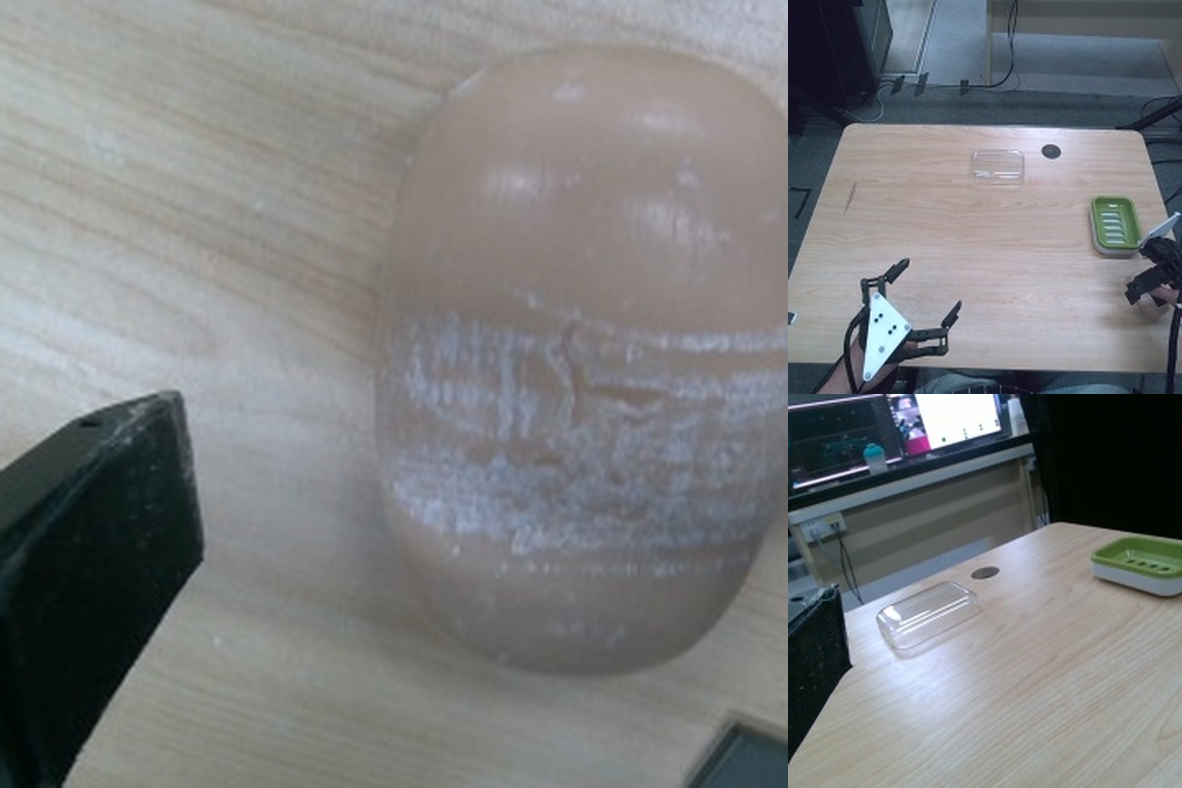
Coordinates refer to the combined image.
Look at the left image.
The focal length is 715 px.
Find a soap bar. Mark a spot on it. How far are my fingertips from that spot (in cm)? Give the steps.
Where the fingertips would meet: pixel (559, 448), depth ≈ 11.2 cm
Soap bar: pixel (596, 352), depth ≈ 7.4 cm
Forward = object depth - fingertip depth = 7.4 - 11.2 = -3.8 cm
Right of the fingertips ≈ 0.1 cm
Down from the fingertips ≈ -1.3 cm
Straight-line distance = √(forward² + right² + down²) = √((-3.8)² + 0.1² + (-1.3)²) = 4.0 cm
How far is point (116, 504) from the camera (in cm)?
7.1
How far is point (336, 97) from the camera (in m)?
0.102
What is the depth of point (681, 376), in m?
0.079
